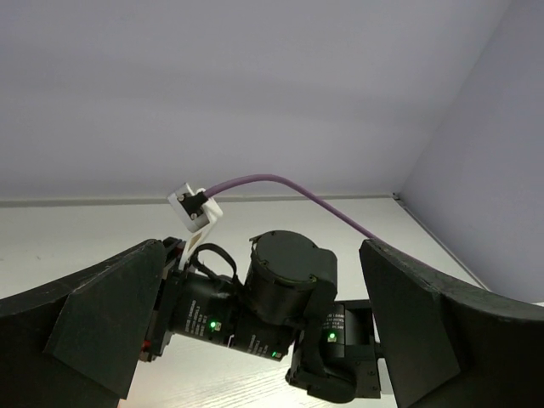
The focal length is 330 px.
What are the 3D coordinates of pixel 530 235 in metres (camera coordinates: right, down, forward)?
(0.595, 0.061, 0.764)

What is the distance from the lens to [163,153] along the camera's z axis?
0.700 m

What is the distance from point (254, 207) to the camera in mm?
810

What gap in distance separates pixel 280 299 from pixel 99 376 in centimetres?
15.5

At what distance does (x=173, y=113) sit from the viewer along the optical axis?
65.5 cm

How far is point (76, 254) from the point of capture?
0.566 metres

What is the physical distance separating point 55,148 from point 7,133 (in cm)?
7.2

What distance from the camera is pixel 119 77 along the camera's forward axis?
580 millimetres

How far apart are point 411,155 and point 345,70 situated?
1.297 ft

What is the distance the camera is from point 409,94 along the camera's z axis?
84.8cm

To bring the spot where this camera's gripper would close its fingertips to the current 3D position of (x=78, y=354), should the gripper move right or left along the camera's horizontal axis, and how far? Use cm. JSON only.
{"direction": "left", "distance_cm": 4.6}

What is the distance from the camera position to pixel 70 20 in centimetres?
50.6

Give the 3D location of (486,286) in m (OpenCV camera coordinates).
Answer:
(0.549, 0.202, 0.852)

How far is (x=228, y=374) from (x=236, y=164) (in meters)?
0.463

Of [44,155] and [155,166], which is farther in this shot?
[155,166]

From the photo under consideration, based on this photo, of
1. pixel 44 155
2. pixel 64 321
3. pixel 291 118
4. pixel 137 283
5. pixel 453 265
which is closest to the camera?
pixel 64 321

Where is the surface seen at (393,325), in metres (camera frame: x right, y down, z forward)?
(0.040, 0.040, 0.113)

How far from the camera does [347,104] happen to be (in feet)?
2.608

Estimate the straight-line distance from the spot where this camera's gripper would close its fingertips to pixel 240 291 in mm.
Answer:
130

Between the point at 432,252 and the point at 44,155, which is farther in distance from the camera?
the point at 432,252

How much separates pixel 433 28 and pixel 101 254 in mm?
847

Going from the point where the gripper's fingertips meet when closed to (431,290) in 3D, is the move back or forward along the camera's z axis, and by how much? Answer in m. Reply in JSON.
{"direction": "back", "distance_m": 0.063}

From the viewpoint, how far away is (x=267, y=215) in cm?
79.9

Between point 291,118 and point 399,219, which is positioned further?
point 399,219

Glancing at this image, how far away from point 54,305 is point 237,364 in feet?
1.534

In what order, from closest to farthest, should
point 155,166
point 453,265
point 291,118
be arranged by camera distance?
point 155,166
point 291,118
point 453,265

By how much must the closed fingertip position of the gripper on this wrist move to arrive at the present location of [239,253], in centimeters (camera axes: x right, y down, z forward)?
(-6.6, 7.5, 52.5)
